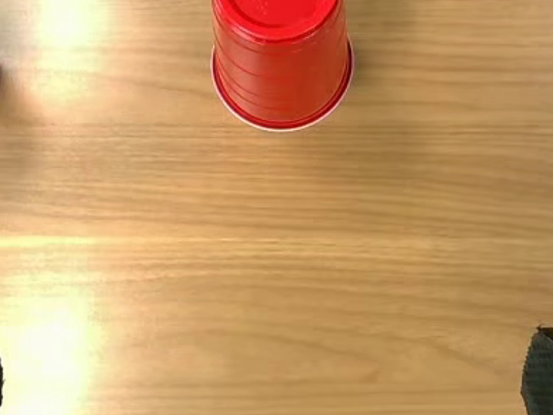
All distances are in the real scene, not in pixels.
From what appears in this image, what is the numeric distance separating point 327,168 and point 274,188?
3.7 cm

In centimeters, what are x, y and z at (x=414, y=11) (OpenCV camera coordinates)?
(9.5, -13.4, 36.8)

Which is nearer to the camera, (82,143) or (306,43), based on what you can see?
(306,43)

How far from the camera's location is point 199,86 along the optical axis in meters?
0.37

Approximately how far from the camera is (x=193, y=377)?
1.155ft

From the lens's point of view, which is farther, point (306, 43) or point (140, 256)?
point (140, 256)

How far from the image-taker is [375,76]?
365 mm

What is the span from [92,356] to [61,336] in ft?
0.08

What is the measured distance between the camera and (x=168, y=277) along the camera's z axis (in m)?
0.36

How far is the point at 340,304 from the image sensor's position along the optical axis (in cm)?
35.3

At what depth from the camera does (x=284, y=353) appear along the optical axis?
0.35 m

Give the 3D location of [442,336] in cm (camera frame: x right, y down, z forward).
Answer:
(10.3, 7.9, 35.0)

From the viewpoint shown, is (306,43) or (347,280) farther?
(347,280)

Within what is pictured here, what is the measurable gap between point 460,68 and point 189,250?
217mm

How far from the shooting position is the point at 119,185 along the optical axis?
1.193 feet

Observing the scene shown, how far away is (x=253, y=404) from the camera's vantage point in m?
0.35

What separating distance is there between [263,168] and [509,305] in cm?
17.7

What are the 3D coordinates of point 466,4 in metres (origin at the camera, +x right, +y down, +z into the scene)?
(0.130, -0.139, 0.368)

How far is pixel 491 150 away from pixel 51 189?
0.29 metres

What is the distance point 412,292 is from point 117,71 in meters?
0.25

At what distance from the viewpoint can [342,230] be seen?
1.172ft
